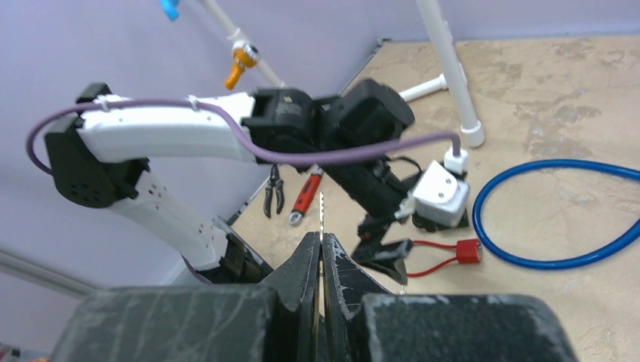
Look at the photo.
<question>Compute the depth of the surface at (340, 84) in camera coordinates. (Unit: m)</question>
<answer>1.018</answer>
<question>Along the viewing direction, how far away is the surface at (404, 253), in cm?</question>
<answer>33.6</answer>
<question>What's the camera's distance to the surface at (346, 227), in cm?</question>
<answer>64.6</answer>
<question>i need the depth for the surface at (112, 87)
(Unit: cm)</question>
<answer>66.7</answer>
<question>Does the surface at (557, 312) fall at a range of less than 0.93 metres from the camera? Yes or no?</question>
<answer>Yes.</answer>
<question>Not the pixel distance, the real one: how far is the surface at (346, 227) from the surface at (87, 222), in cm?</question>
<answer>56.6</answer>
